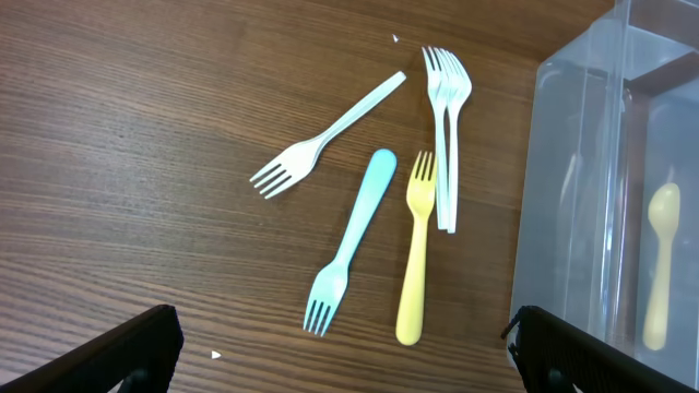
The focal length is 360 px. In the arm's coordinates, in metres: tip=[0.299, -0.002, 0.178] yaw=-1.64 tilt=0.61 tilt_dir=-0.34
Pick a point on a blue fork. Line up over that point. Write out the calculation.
Blue fork: at (329, 288)
Where the gripper would land: (303, 270)
Error right in the picture ~ 0.020 m
Error up in the picture ~ -0.015 m
Picture right, in the arm's axes = (cos(yaw), sin(yaw)) = (cos(-1.64), sin(-1.64)) = (-0.069, -0.998)
Picture up, in the arm's axes = (-sin(yaw), cos(yaw)) = (0.998, -0.069)
Move = error right * picture right + error up * picture up = 0.020 * (-0.069, -0.998) + (-0.015) * (0.998, -0.069) = (-0.016, -0.019) m
New position = tip + move = (0.299, -0.002) + (-0.016, -0.019) = (0.283, -0.021) m
Distance to move = sqrt((-0.016)**2 + (-0.019)**2) = 0.025 m
Lined up to begin with (within 0.02 m)? 0.025 >= 0.02, so no
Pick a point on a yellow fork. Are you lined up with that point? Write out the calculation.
Yellow fork: at (421, 185)
Where the gripper would land: (303, 270)
Error right in the picture ~ 0.098 m
Error up in the picture ~ 0.071 m
Picture right, in the arm's axes = (cos(yaw), sin(yaw)) = (cos(-1.64), sin(-1.64)) = (-0.069, -0.998)
Picture up, in the arm's axes = (-sin(yaw), cos(yaw)) = (0.998, -0.069)
Move = error right * picture right + error up * picture up = 0.098 * (-0.069, -0.998) + 0.071 * (0.998, -0.069) = (0.064, -0.103) m
New position = tip + move = (0.299, -0.002) + (0.064, -0.103) = (0.363, -0.105) m
Distance to move = sqrt(0.064**2 + (-0.103)**2) = 0.121 m
Lined up (within 0.02 m)? 0.121 >= 0.02, so no
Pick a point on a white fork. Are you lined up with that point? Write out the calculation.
White fork: at (292, 164)
Where the gripper would land: (303, 270)
Error right in the picture ~ -0.012 m
Error up in the picture ~ 0.084 m
Picture right, in the arm's axes = (cos(yaw), sin(yaw)) = (cos(-1.64), sin(-1.64)) = (-0.069, -0.998)
Picture up, in the arm's axes = (-sin(yaw), cos(yaw)) = (0.998, -0.069)
Move = error right * picture right + error up * picture up = -0.012 * (-0.069, -0.998) + 0.084 * (0.998, -0.069) = (0.085, 0.006) m
New position = tip + move = (0.299, -0.002) + (0.085, 0.006) = (0.384, 0.004) m
Distance to move = sqrt(0.085**2 + 0.006**2) = 0.085 m
Lined up (within 0.02 m)? 0.085 >= 0.02, so no
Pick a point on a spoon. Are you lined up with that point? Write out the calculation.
Spoon: at (663, 206)
Where the gripper would land: (303, 270)
Error right in the picture ~ 0.361 m
Error up in the picture ~ 0.060 m
Picture right, in the arm's axes = (cos(yaw), sin(yaw)) = (cos(-1.64), sin(-1.64)) = (-0.069, -0.998)
Picture up, in the arm's axes = (-sin(yaw), cos(yaw)) = (0.998, -0.069)
Move = error right * picture right + error up * picture up = 0.361 * (-0.069, -0.998) + 0.060 * (0.998, -0.069) = (0.035, -0.364) m
New position = tip + move = (0.299, -0.002) + (0.035, -0.364) = (0.334, -0.366) m
Distance to move = sqrt(0.035**2 + (-0.364)**2) = 0.366 m
Lined up (within 0.02 m)? 0.366 >= 0.02, so no
